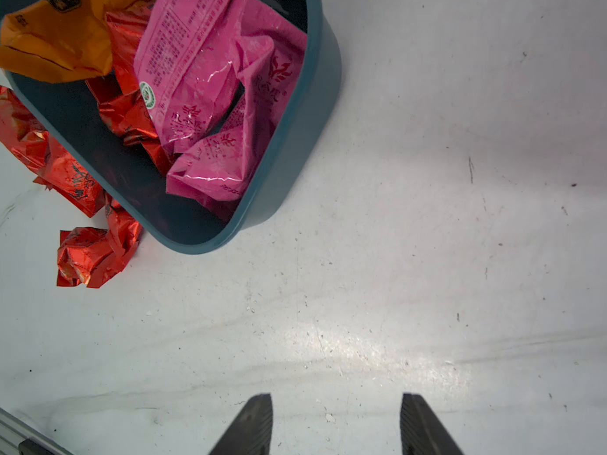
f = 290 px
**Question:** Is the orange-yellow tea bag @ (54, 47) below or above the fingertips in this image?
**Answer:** above

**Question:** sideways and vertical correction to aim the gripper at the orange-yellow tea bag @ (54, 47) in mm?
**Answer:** left 175 / up 108

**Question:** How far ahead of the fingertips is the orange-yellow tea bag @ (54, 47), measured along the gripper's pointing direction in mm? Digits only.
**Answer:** 145

